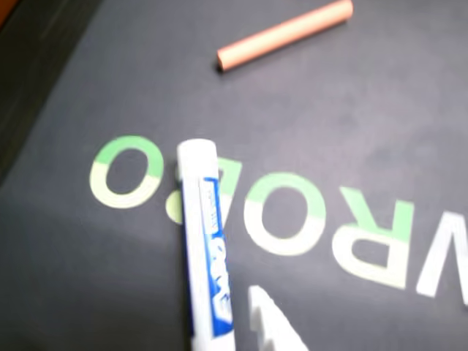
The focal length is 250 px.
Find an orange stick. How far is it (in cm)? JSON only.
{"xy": [285, 34], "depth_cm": 14.1}
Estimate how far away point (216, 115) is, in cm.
14.0
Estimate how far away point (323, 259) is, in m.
0.117
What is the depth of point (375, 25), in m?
0.148
